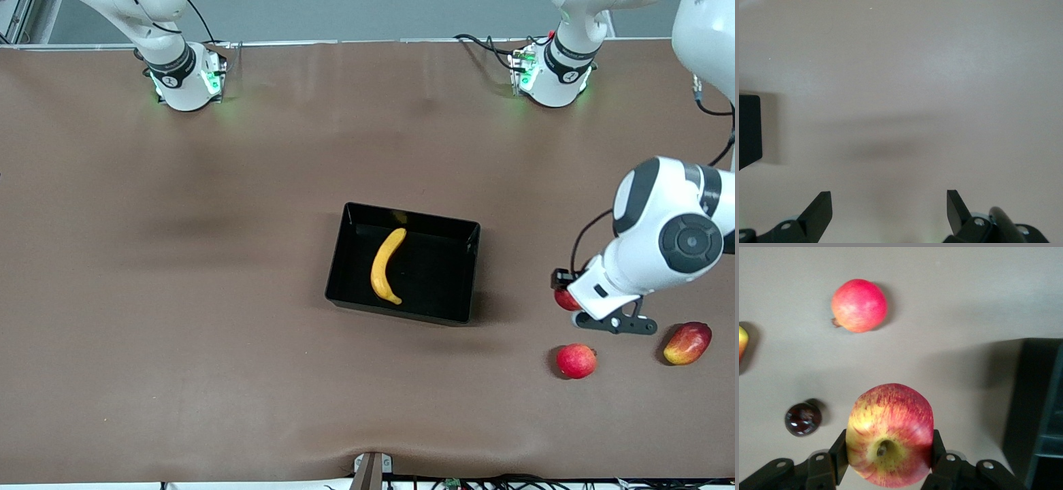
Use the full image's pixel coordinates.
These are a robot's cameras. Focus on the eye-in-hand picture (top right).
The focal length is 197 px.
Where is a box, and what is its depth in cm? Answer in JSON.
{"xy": [748, 130], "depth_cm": 60.8}
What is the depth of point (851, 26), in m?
0.564
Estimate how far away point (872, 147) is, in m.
0.621
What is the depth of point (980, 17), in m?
0.514
